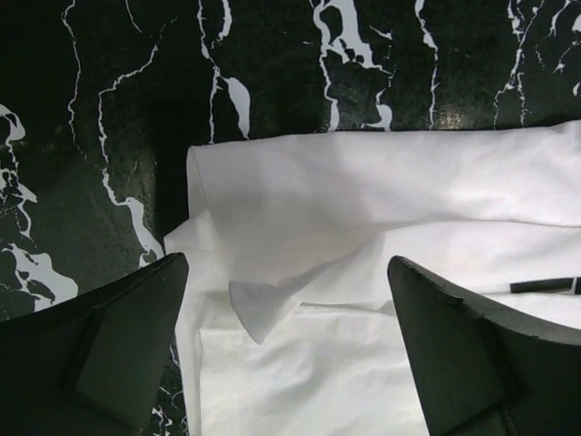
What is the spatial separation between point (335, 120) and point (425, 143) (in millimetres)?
46

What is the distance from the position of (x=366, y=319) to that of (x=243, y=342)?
68 mm

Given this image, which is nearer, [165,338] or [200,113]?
[165,338]

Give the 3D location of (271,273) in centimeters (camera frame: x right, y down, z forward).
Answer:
(-1.0, 2.6, 17.8)

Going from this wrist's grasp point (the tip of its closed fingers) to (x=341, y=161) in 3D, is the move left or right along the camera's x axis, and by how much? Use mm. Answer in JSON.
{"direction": "right", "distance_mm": 26}

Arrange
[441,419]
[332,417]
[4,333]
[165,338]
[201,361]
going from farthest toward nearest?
1. [332,417]
2. [201,361]
3. [165,338]
4. [441,419]
5. [4,333]

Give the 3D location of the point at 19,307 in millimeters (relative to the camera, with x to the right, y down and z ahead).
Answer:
(-137, 43, 176)

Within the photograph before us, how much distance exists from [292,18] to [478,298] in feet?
0.436

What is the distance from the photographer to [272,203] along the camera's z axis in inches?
6.66

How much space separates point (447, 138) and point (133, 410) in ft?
0.564

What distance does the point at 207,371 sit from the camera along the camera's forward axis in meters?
0.192

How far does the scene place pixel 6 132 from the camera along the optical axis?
15.1 cm

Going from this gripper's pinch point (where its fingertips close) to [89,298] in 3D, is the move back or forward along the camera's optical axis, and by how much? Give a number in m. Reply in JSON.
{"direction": "back", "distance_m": 0.054}

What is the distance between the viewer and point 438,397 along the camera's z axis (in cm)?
10.3

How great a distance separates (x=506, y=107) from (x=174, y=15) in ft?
0.537

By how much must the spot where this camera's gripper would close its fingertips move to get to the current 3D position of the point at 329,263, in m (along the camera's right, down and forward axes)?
(0.021, 0.002, 0.030)

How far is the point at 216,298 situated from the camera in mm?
179

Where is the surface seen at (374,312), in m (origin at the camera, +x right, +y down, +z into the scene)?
(0.046, 0.051, 0.195)

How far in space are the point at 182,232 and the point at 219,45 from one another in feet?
0.278

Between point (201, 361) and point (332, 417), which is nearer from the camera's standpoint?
point (201, 361)

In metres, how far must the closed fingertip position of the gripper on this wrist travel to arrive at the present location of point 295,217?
0.032

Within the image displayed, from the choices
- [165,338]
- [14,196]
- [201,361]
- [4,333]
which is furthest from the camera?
[201,361]

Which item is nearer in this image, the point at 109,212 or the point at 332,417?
the point at 109,212

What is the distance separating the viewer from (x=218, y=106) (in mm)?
160

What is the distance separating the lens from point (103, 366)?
3.37 inches

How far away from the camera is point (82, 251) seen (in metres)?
0.171

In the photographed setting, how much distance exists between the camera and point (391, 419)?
22.3cm
